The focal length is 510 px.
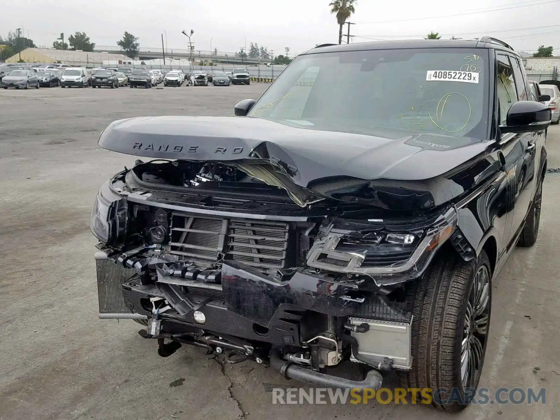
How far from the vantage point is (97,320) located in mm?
3824

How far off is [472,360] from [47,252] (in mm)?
4241

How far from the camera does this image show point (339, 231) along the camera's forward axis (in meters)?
2.30

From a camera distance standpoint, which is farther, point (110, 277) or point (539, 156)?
point (539, 156)

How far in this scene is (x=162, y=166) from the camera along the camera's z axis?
3439mm

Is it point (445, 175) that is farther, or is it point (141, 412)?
point (141, 412)

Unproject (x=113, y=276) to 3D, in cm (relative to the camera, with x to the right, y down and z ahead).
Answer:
(-96, 38, 292)

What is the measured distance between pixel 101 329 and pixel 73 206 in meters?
3.66

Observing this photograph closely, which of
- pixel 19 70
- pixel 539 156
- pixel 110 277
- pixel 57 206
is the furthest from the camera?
pixel 19 70

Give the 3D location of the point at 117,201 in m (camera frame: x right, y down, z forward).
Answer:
(-0.93, -0.05, 2.90)

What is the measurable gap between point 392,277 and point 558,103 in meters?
18.7

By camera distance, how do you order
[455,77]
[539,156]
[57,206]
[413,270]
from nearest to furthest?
[413,270], [455,77], [539,156], [57,206]

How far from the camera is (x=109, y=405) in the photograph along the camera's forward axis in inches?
112

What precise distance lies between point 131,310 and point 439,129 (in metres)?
2.22

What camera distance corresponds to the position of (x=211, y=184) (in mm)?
2914

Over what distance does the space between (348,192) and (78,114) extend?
60.4 ft

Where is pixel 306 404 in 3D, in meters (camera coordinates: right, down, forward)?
(0.15, 1.10, 2.86)

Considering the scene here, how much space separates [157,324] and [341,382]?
3.36ft

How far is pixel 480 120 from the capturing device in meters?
3.28

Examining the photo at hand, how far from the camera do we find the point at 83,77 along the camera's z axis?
38.9m

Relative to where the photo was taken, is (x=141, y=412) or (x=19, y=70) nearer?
(x=141, y=412)

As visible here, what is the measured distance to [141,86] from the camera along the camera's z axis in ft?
134

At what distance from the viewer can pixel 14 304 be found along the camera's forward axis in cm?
407
